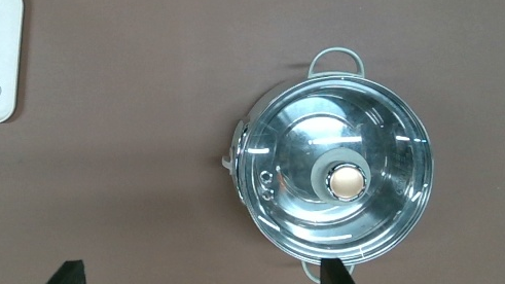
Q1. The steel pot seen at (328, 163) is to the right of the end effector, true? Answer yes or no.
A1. yes

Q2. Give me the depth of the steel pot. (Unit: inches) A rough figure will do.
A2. ~18 inches

